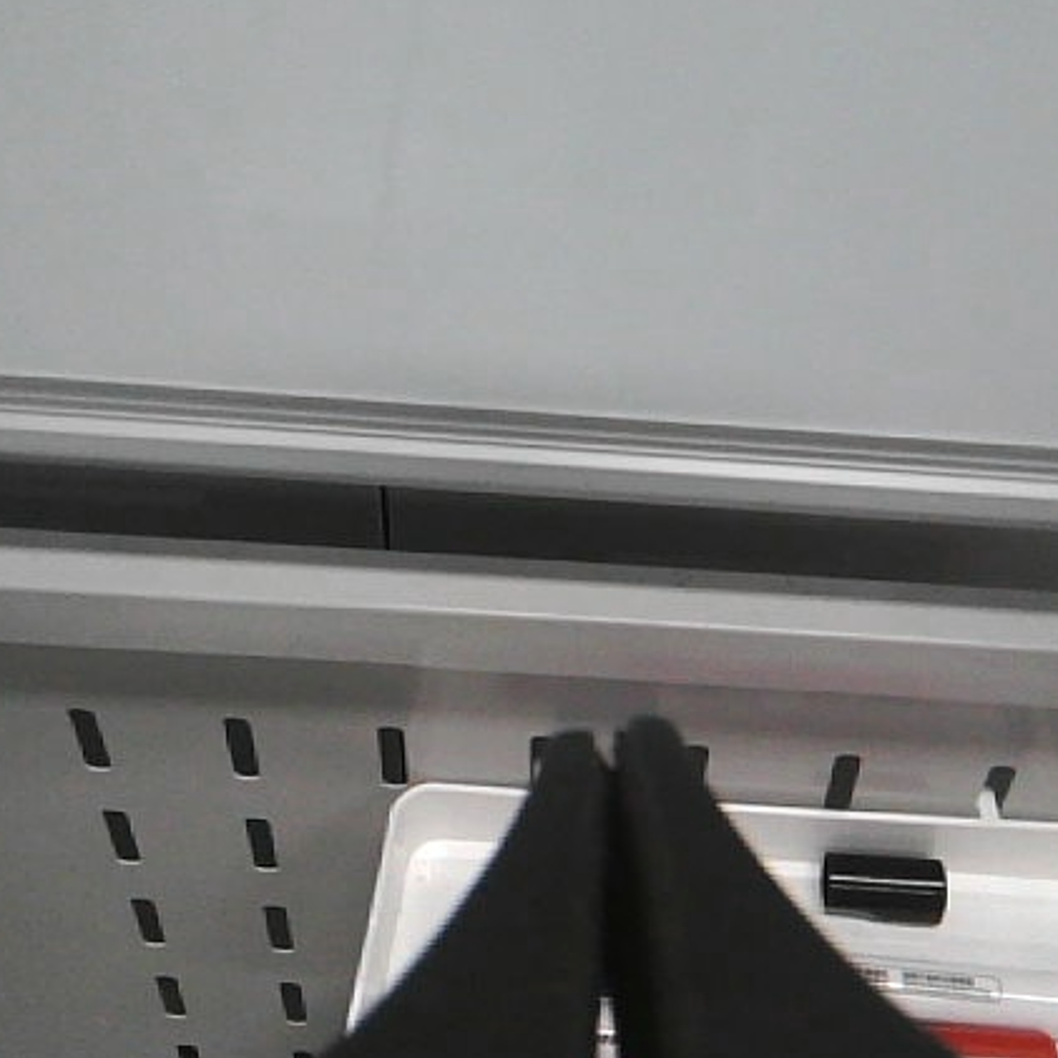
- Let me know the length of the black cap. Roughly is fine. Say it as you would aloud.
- Thirty-three millimetres.
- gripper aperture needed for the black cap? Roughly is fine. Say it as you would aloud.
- Seventeen millimetres.
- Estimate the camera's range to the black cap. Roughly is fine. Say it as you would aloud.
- Three hundred thirty millimetres.
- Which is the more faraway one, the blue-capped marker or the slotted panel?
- The slotted panel.
